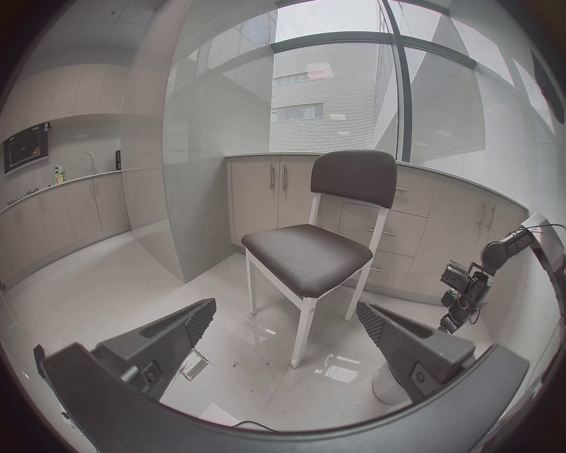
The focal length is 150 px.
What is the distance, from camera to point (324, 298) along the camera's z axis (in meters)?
0.849

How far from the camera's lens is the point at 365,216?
28.34 inches

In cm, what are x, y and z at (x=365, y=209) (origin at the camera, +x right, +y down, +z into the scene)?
(41.3, -8.5, 71.1)

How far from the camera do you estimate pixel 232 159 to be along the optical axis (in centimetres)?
95.3

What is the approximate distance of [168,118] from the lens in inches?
21.09

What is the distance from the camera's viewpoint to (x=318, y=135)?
1.224m

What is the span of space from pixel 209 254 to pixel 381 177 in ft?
3.605

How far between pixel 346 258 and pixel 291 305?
0.509 m

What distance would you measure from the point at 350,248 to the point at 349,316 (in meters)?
0.422

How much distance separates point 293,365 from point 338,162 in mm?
847

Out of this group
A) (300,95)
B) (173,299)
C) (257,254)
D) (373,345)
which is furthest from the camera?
(300,95)

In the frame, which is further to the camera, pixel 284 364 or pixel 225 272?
pixel 225 272

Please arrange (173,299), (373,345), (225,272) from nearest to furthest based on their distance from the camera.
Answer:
(373,345) → (173,299) → (225,272)

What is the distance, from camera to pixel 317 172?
689 millimetres

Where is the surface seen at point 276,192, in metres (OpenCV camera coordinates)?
(-0.037, -0.199, 0.897)

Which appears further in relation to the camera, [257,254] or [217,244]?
[217,244]

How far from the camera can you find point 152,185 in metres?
0.693

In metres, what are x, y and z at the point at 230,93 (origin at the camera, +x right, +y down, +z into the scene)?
(-0.360, -0.912, 0.814)

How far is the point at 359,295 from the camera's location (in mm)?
622

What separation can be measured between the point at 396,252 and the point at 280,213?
0.705 meters

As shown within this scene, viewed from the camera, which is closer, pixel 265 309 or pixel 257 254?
pixel 257 254

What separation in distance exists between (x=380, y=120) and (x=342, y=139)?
0.364 meters

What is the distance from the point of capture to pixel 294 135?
51.91 inches
